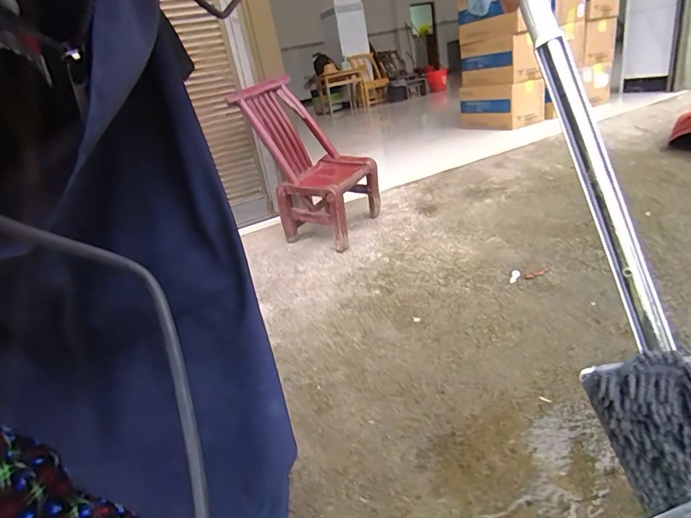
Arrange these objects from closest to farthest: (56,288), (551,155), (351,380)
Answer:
(56,288) < (351,380) < (551,155)

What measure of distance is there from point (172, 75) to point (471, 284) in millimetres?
960

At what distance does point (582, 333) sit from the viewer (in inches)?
38.57

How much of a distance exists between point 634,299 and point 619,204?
11.0 cm

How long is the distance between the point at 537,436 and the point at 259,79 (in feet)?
4.502

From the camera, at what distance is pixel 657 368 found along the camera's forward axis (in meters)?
0.392

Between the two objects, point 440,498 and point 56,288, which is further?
point 440,498

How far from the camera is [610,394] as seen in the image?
1.368ft

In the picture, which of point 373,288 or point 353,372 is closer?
point 353,372

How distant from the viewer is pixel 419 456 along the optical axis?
75.0cm

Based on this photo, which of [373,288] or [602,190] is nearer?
[602,190]

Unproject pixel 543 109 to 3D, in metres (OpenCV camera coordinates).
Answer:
(1.161, -0.880, 2.444)

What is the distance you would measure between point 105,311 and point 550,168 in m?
1.825

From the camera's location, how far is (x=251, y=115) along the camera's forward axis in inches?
51.26

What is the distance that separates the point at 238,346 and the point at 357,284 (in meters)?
0.788

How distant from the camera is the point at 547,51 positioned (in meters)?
0.482

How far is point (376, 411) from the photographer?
2.742 feet

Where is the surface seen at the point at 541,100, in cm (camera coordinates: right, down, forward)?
(113.0, -91.5, 240.4)

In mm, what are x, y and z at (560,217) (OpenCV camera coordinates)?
(739, -143, 1429)

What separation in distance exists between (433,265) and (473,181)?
0.666 metres

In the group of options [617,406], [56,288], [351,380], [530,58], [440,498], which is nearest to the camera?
[56,288]

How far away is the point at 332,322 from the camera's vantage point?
1067mm

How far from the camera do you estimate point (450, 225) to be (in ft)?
4.744
